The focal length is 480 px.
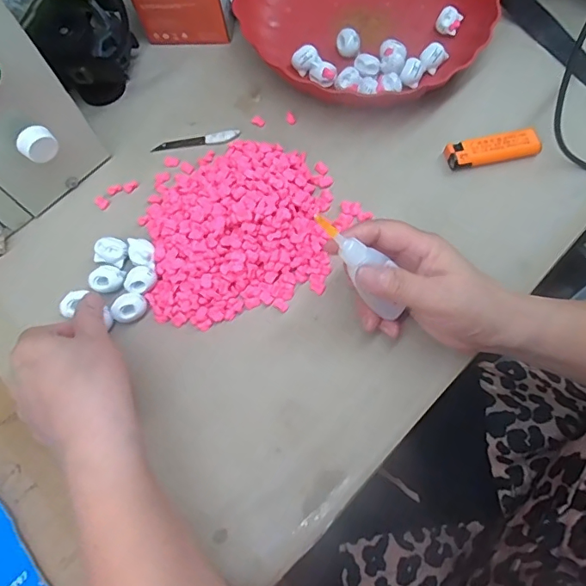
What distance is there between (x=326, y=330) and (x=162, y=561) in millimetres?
181

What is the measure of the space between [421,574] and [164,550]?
0.25 m

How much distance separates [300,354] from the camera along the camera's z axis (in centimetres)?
36.9

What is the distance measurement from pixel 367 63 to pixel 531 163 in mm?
175

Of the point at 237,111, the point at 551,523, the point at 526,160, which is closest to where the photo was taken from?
the point at 551,523

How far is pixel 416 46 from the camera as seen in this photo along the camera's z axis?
0.48 m

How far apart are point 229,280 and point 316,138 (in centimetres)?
15.8

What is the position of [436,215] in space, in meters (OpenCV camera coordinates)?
(0.121, -0.066, 0.395)

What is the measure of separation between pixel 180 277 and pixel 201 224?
0.147 feet

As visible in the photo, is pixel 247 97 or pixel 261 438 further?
pixel 247 97

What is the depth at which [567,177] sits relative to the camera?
0.40m

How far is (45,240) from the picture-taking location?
426 mm

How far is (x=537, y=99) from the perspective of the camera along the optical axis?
0.43 metres

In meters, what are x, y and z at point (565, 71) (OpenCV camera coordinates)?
(0.261, -0.212, 0.435)

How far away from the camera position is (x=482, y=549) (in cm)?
38.8

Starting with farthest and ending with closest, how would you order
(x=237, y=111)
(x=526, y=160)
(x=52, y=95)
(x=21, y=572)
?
(x=237, y=111)
(x=526, y=160)
(x=52, y=95)
(x=21, y=572)

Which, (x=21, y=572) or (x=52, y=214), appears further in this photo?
(x=52, y=214)

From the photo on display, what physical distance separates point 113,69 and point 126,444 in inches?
13.29

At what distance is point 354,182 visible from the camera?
1.340 ft

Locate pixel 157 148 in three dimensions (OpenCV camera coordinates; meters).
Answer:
(-0.124, -0.135, 0.446)

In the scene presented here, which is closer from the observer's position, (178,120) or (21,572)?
(21,572)

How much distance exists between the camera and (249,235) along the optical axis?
379mm

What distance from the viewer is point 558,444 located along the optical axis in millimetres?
424
